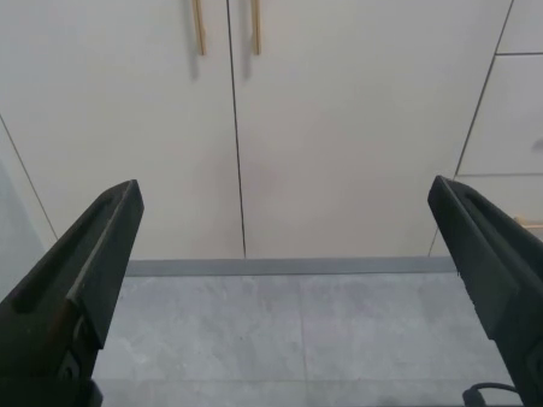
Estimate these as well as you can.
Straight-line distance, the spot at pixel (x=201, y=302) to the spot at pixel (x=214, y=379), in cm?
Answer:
19.7 cm
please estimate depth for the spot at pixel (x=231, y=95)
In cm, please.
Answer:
63.4 cm
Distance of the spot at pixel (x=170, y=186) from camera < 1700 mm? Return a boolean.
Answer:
true
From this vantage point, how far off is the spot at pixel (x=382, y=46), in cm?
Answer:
59.3 cm
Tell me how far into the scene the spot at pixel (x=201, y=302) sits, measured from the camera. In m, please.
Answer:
0.928 m
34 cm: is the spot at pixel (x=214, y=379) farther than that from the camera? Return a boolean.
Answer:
true
